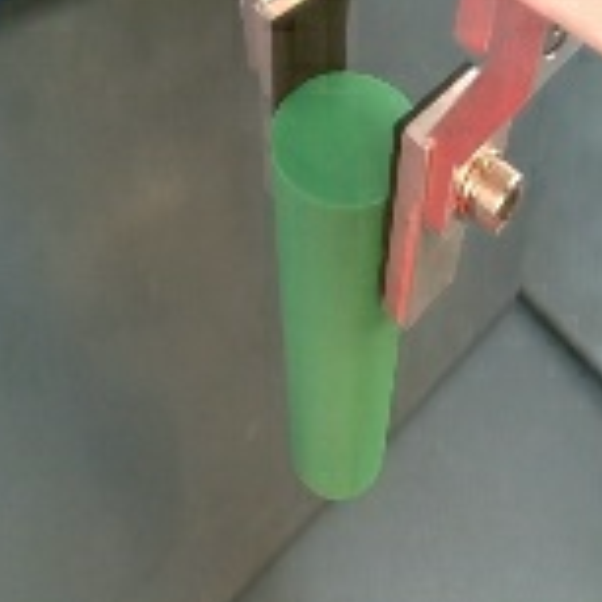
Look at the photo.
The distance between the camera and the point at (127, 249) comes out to 26 cm.
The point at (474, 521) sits 33 cm from the camera.
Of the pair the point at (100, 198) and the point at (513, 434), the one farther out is the point at (513, 434).
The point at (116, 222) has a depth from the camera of 25 cm.
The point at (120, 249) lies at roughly 26 cm from the camera.
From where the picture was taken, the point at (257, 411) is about 30 cm away.
